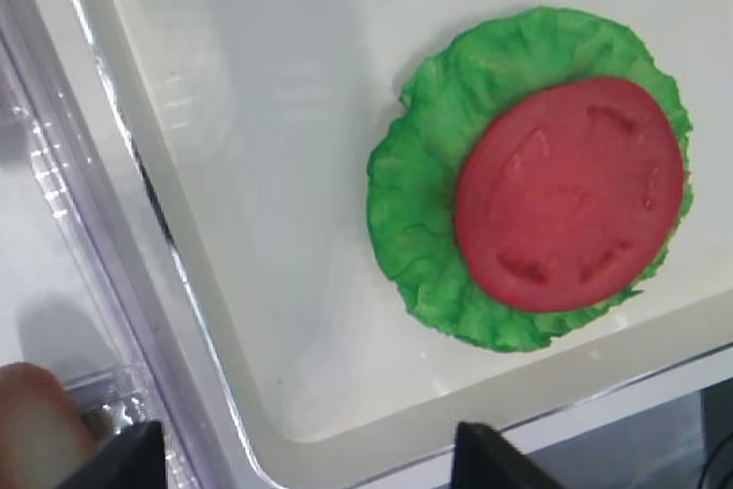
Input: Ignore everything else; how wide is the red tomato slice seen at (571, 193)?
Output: It measures about 8.1 cm.
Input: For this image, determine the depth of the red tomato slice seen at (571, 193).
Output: I'd estimate 22.7 cm.
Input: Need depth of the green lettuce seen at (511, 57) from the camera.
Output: Somewhere near 21.9 cm.
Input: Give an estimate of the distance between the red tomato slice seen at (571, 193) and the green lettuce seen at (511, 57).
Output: The distance is about 4.9 cm.
